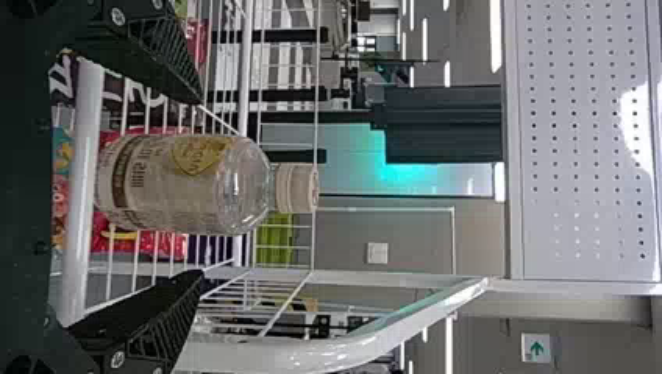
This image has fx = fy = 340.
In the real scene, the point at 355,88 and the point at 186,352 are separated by 889.5 centimeters, point to point.
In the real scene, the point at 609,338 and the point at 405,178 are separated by 161.7 centimeters, point to point.
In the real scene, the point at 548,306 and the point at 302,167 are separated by 218.5 centimeters, point to point.
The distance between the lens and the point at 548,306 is 188.4 centimeters.
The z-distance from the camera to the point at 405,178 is 208.4 centimeters.
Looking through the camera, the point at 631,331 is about 194.1 centimeters away.
